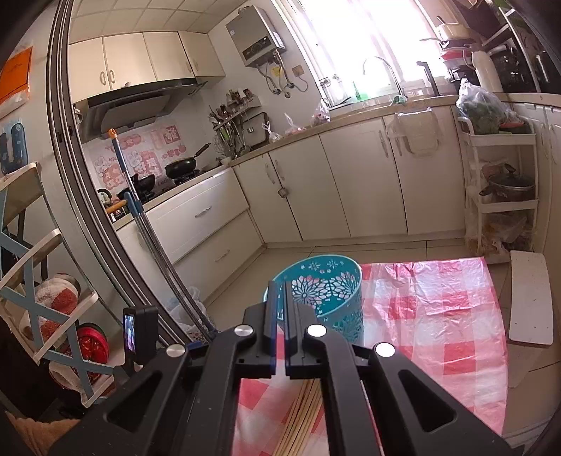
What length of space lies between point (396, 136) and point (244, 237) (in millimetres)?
1233

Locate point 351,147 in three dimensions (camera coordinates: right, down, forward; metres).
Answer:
(0.375, -0.429, 1.050)

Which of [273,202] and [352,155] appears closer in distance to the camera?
[352,155]

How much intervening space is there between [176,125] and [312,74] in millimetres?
1304

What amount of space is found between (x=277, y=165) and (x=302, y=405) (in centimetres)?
128.2

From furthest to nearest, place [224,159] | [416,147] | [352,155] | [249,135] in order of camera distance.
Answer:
[224,159] → [249,135] → [352,155] → [416,147]

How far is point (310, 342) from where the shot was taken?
0.07 metres

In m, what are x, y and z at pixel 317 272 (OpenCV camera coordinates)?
(0.058, 0.070, 0.335)

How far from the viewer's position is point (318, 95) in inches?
57.00

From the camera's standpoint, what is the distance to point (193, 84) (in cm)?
135.1

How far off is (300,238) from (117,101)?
63.63 inches

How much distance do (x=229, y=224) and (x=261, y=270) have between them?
0.40 meters

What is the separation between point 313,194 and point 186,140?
4.505 ft

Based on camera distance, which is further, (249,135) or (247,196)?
(249,135)

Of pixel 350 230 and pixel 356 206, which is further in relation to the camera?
pixel 350 230

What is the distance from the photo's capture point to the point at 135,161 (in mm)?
1441

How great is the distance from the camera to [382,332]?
0.31 metres

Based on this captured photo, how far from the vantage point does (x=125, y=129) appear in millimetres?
1327

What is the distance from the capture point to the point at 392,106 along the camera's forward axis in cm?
82.0

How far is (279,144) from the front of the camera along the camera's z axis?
1.26 metres

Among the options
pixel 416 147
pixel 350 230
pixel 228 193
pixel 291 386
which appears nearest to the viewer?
pixel 291 386

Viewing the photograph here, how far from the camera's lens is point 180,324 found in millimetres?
781

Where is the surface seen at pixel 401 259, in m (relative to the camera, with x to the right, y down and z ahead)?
(0.668, 0.168, 1.058)
